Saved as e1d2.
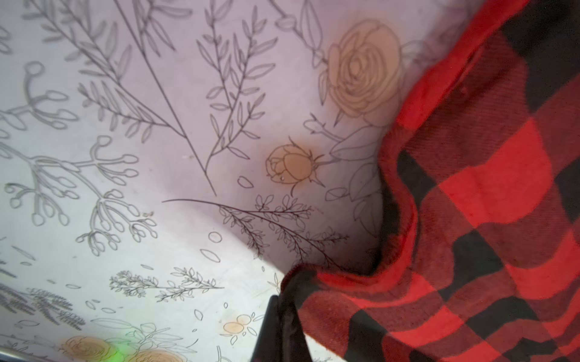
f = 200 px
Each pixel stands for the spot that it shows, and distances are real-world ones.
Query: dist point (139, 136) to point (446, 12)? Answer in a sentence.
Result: The real-world distance between point (139, 136) and point (446, 12) is approximately 4 inches.
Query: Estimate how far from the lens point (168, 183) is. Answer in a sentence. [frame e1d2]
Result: The depth of point (168, 183) is 3 inches.
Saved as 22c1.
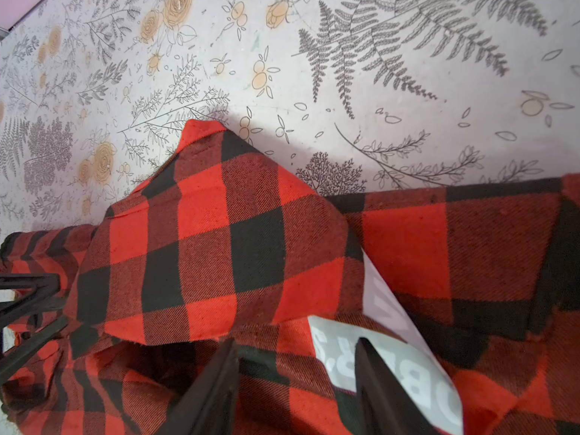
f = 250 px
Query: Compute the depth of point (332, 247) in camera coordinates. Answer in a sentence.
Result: Relative to the camera, point (332, 247) sits at a depth of 5 inches.
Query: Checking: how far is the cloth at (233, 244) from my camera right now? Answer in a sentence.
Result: The estimated depth of the cloth at (233, 244) from the camera is 6 inches.
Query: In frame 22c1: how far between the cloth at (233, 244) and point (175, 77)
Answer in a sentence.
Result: As the crow flies, the cloth at (233, 244) to point (175, 77) is 7 inches.
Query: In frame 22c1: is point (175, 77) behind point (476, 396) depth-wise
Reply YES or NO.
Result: YES
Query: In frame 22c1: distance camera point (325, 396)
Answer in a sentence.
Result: Point (325, 396) has a depth from the camera of 5 inches.
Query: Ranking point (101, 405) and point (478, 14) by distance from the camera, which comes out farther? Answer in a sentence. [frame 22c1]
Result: Of point (101, 405) and point (478, 14), the one sitting further away is point (101, 405).
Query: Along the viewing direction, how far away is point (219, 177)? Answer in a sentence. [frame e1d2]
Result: In camera coordinates, point (219, 177) has a depth of 3 inches.
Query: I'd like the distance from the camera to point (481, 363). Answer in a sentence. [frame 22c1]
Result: Measured from the camera, point (481, 363) is 4 inches away.
